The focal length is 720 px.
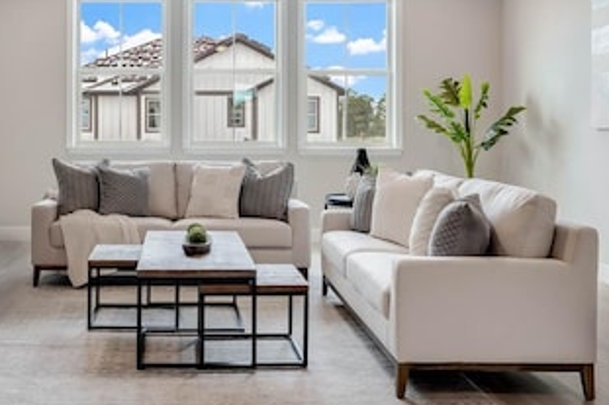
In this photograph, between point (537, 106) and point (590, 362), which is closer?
point (590, 362)

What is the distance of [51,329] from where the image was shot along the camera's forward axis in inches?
160

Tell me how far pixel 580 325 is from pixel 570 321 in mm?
47

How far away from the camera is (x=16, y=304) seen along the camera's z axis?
15.1ft

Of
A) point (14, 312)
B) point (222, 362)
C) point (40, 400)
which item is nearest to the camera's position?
point (40, 400)

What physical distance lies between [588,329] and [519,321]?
301 millimetres

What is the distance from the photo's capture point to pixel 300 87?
762 centimetres

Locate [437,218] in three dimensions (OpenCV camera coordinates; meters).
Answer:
(0.62, 0.06, 3.63)

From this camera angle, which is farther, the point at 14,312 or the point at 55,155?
the point at 55,155

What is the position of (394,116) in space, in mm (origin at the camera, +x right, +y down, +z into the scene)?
(924, -924, 7838)

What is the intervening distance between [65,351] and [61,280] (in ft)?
6.01

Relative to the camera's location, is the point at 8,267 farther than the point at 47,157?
No

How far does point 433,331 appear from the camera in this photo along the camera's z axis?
3.32 m

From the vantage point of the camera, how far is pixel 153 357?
367 cm

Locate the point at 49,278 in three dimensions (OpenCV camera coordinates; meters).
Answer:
(-1.98, 0.60, 5.46)

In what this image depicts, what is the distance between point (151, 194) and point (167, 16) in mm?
2397

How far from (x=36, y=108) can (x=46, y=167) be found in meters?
0.63

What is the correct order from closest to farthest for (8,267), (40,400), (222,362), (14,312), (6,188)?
(40,400)
(222,362)
(14,312)
(8,267)
(6,188)

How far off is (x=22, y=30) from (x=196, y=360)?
4907 millimetres

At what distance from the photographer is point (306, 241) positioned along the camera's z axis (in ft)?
18.7

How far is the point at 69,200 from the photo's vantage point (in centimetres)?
551

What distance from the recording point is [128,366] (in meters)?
3.51

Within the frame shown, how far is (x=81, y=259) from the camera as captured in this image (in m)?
5.26
